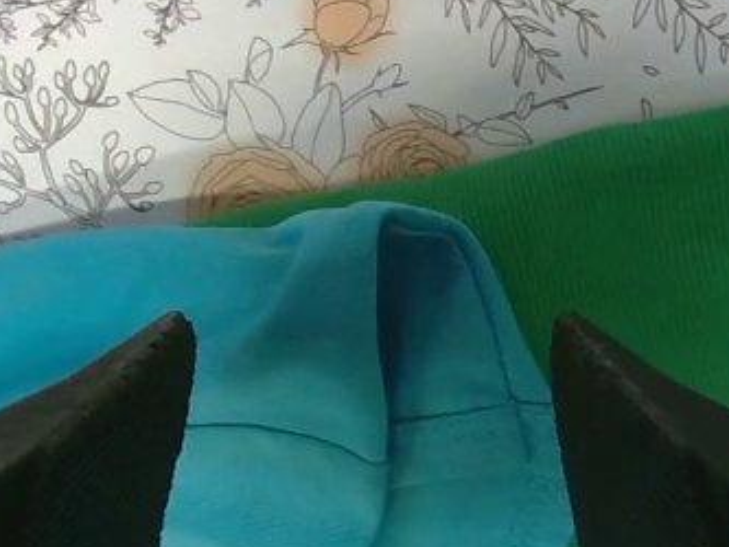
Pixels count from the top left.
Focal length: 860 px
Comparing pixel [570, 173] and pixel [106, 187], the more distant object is pixel [106, 187].
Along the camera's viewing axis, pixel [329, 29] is 188 mm out.
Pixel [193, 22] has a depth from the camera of 197 mm.
